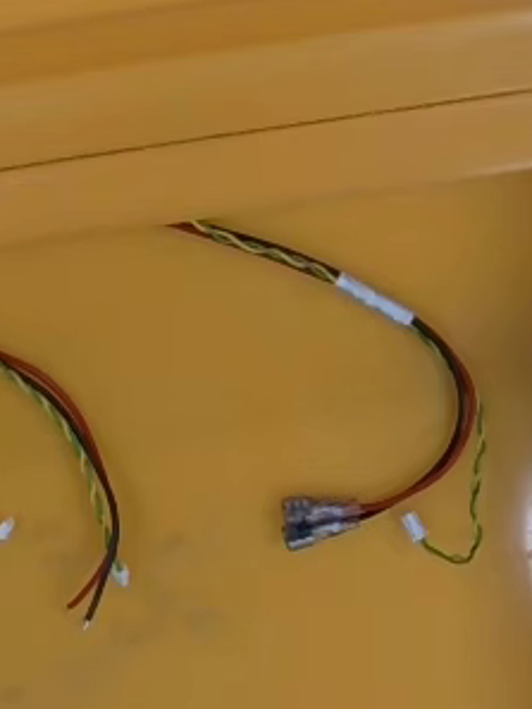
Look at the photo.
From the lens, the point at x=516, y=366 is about 0.273m away.
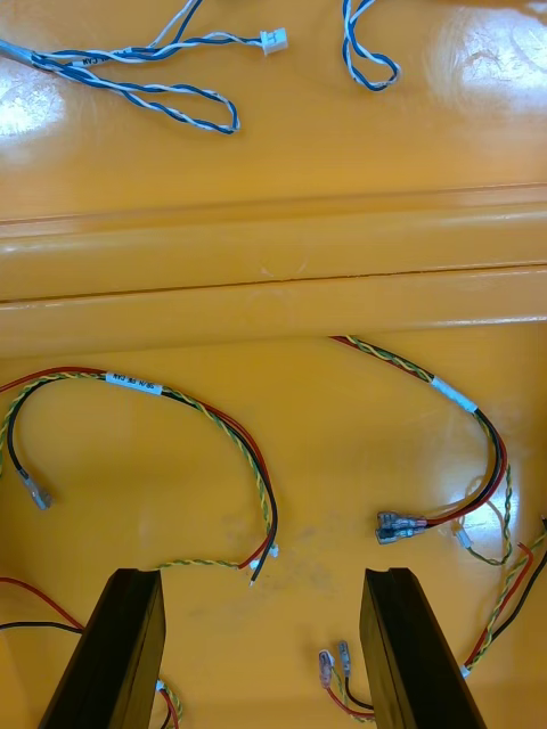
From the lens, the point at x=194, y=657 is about 0.240m away.
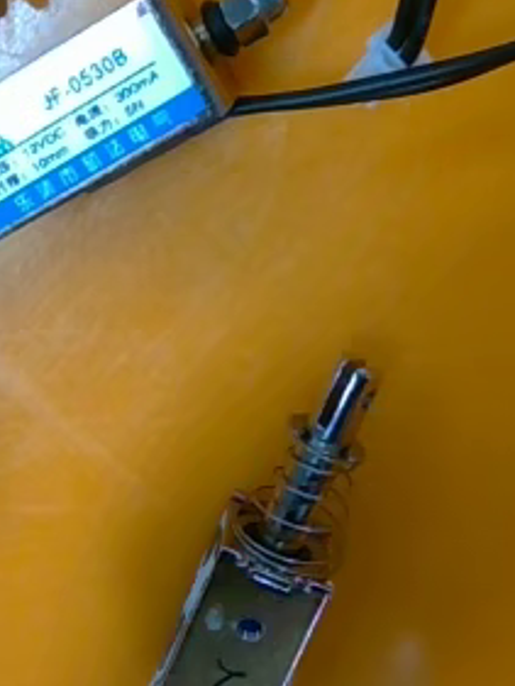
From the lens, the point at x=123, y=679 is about 0.130m away.
